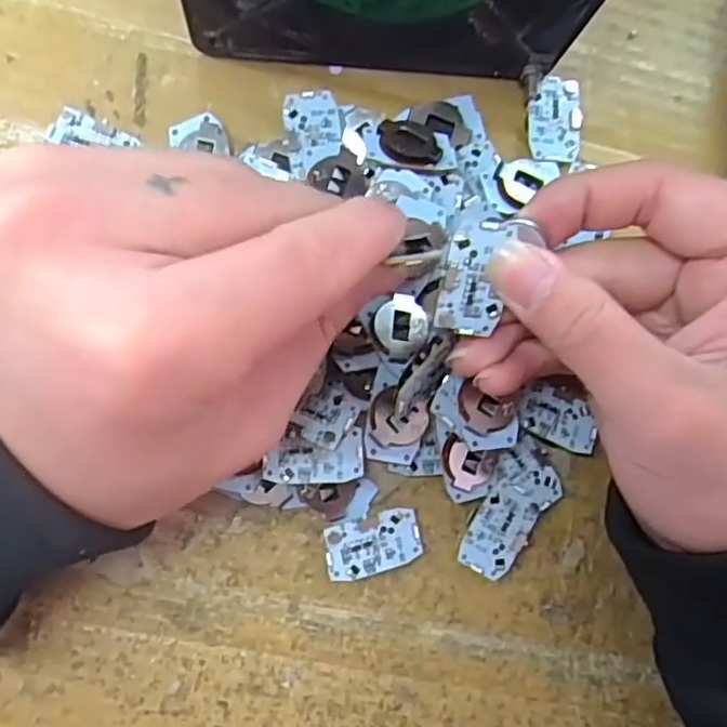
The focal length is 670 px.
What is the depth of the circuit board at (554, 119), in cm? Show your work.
Opposite edges: (554, 76), (554, 162)
Actual size ≈ 2.9 cm
Size in pixels = 162 - 76 = 86 px
Depth = focal length · actual size / size in pixels = 670 · 2.9 / 86 = 22.6 cm
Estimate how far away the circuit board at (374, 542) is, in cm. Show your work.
Opposite edges: (325, 558), (420, 533)
Actual size ≈ 3.1 cm
Size in pixels = √((420 - 325)² + (558 - 533)²) = 98 px
Depth = focal length · actual size / size in pixels = 670 · 3.1 / 98 = 21.2 cm
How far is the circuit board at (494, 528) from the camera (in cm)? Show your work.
Opposite edges: (521, 493), (476, 573)
Actual size ≈ 2.9 cm
Size in pixels = √((521 - 476)² + (573 - 493)²) = 92 px
Depth = focal length · actual size / size in pixels = 670 · 2.9 / 92 = 21.1 cm
